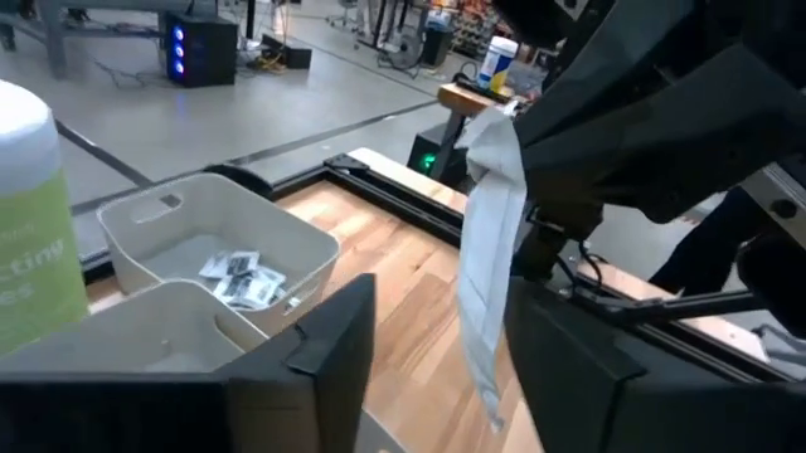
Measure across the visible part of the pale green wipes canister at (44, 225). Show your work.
Actual size ≈ 14.2 cm
Opposite edges: (44, 103), (44, 335)
Size in pixels = 335 - 103 = 232 px
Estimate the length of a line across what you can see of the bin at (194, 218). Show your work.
Actual size ≈ 21.4 cm
Opposite edges: (98, 211), (327, 280)
Size in pixels = √((327 - 98)² + (280 - 211)²) = 239 px
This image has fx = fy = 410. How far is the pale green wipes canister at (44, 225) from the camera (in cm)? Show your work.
Distance = focal length · actual size / size in pixels = 410 · 14.2 / 232 = 25.1 cm
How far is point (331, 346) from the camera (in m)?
0.067
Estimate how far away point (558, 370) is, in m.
0.077
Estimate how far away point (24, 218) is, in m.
0.217
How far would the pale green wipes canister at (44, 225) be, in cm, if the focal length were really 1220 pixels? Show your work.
Distance = focal length · actual size / size in pixels = 1220 · 14.2 / 232 = 74.7 cm
